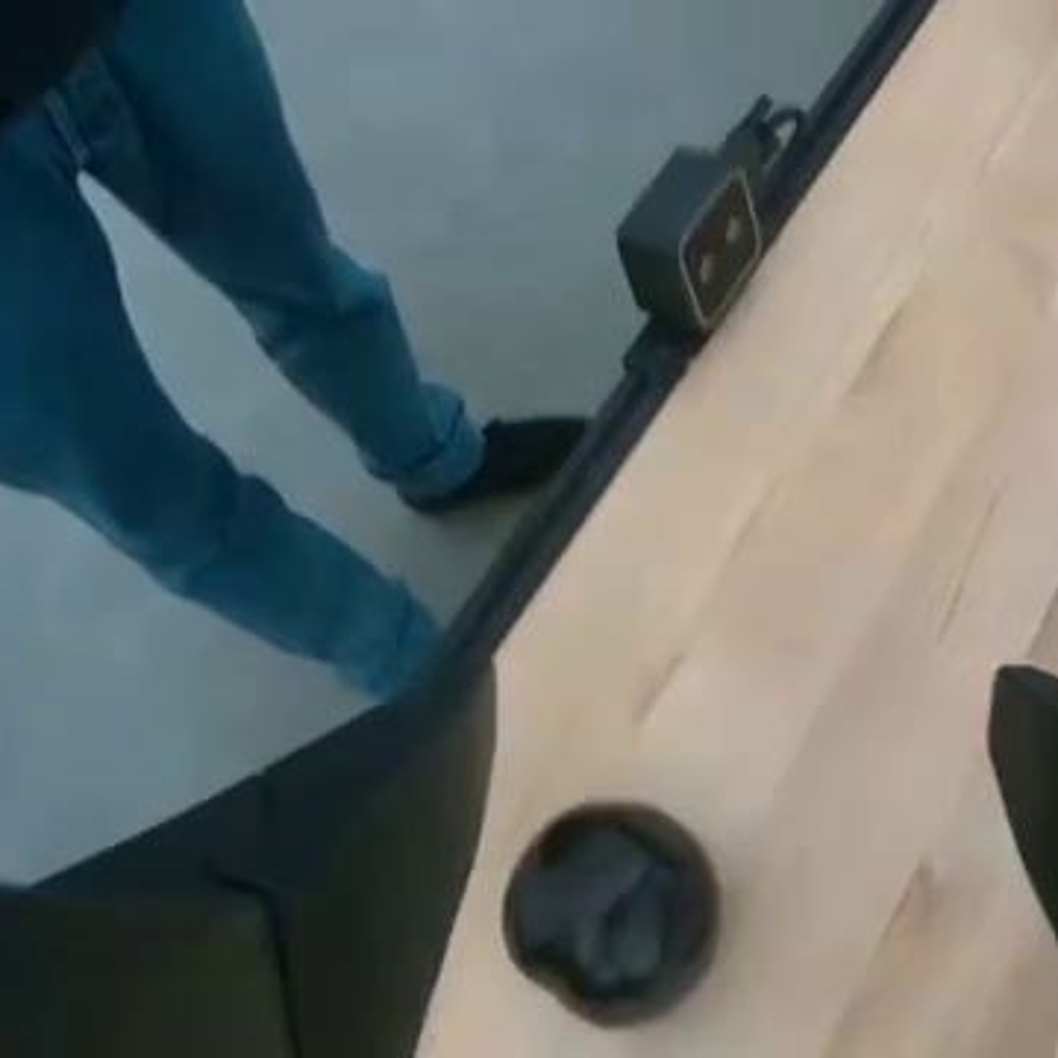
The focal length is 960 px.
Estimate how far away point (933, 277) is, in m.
0.350
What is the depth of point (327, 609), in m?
1.007
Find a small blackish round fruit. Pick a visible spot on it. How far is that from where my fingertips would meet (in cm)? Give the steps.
Where the fingertips would meet: pixel (763, 697), depth ≈ 10.9 cm
Small blackish round fruit: pixel (606, 894), depth ≈ 23.8 cm
Forward = object depth − fingertip depth = 23.8 − 10.9 = 12.9 cm
Right of the fingertips ≈ -2.7 cm
Down from the fingertips ≈ 7.1 cm
Straight-line distance = √(forward² + right² + down²) = √(12.9² + (-2.7)² + 7.1²) = 15.0 cm
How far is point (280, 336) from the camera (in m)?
0.967
